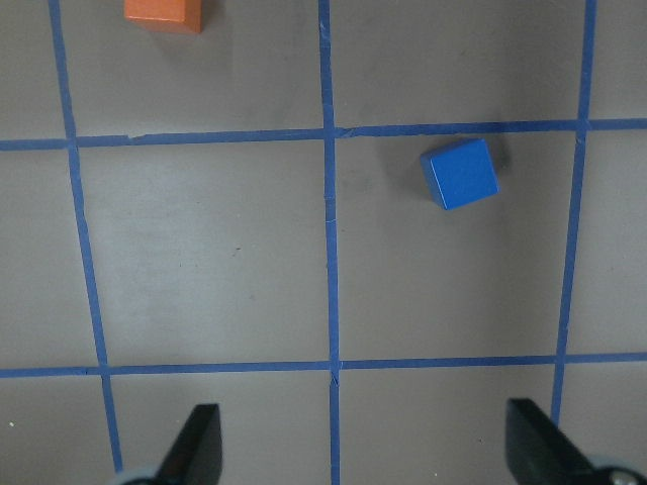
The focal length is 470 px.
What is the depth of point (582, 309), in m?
0.482
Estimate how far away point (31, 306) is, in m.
0.487
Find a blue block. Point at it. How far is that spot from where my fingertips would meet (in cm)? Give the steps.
Where the fingertips would meet: pixel (360, 411), depth ≈ 16.0 cm
Blue block: pixel (459, 171), depth ≈ 40.0 cm
Ahead = object depth − fingertip depth = 40.0 − 16.0 = 24.0 cm
Right of the fingertips ≈ 10.2 cm
Down from the fingertips ≈ -11.8 cm
Total distance = √(ahead² + right² + down²) = √(24.0² + 10.2² + (-11.8)²) = 28.6 cm
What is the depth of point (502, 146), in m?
0.446
